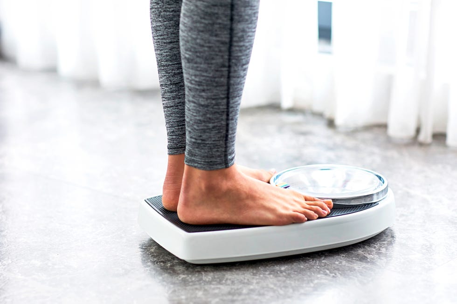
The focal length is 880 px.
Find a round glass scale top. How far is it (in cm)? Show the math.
Pixel: (334, 183)
Endpoints: (273, 176), (387, 188)
Apparent size = sqrt((387 - 273)^2 + (188 - 176)^2) = 115 px
True size: about 19.2 cm
Distance from the camera = focal length * true size / apparent size = 880 * 19.2 / 115 = 146.9 cm
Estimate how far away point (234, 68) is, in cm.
124.6
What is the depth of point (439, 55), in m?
1.838
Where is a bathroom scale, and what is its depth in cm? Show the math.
Pixel: (266, 242)
Endpoints: (155, 240), (393, 198)
Apparent size = sqrt((393 - 155)^2 + (240 - 198)^2) = 242 px
True size: about 37.1 cm
Distance from the camera = focal length * true size / apparent size = 880 * 37.1 / 242 = 134.9 cm
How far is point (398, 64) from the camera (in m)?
1.901
